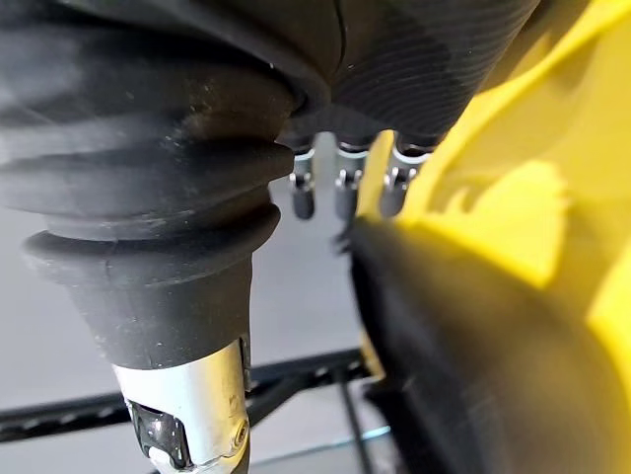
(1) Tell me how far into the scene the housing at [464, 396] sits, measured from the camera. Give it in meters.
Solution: 0.14 m.
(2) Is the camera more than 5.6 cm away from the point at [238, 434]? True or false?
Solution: True.
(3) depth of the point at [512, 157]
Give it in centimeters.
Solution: Looks like 14 cm.
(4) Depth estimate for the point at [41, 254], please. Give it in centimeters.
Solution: It's roughly 5 cm from the lens.
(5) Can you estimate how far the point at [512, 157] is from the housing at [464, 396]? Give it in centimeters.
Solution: Looks like 12 cm.
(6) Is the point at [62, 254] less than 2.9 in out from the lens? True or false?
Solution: True.
